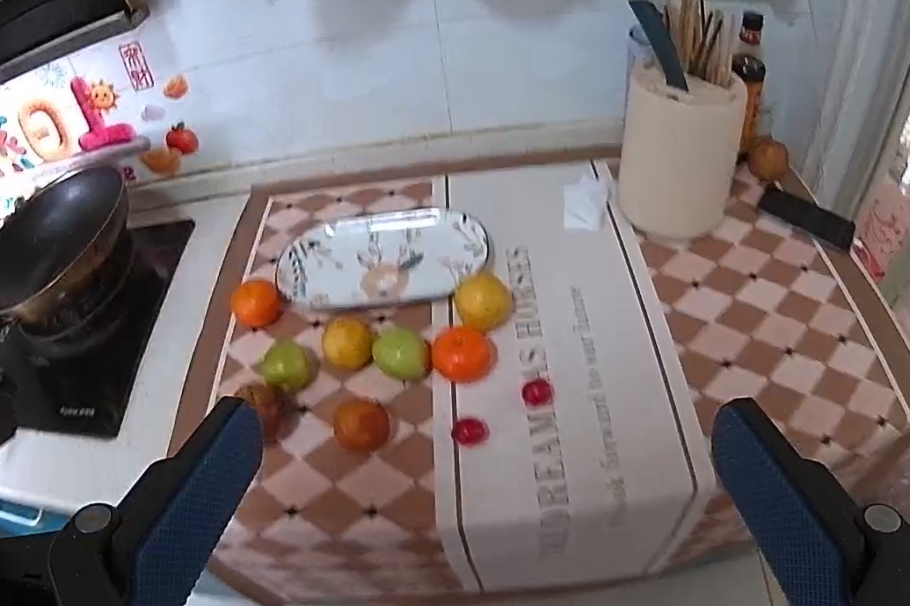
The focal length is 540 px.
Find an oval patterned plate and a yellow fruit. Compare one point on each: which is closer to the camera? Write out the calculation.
Oval patterned plate: at (385, 261), depth ≈ 69.5 cm
Yellow fruit: at (484, 300), depth ≈ 58.5 cm
Compare the depths: 58.5 < 69.5
Answer: yellow fruit
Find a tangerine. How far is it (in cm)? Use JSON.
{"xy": [462, 355], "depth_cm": 54.8}
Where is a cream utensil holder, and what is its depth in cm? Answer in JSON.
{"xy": [680, 160], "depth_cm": 60.9}
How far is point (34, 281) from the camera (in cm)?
62.0
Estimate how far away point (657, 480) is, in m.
0.465
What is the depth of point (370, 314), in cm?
64.0
